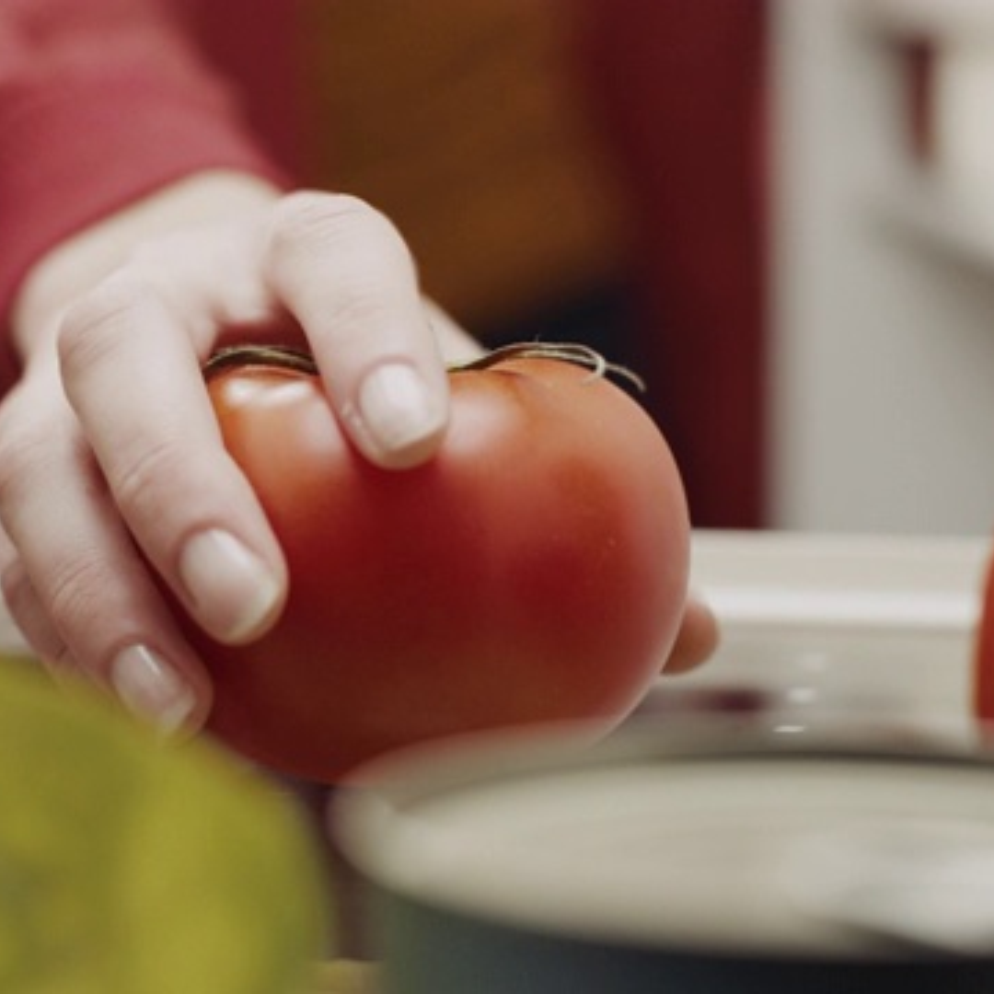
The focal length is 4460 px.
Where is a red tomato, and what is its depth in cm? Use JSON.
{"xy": [451, 561], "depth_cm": 69.3}
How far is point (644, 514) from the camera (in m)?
0.71
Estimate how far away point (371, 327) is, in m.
0.73
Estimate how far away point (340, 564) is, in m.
0.69
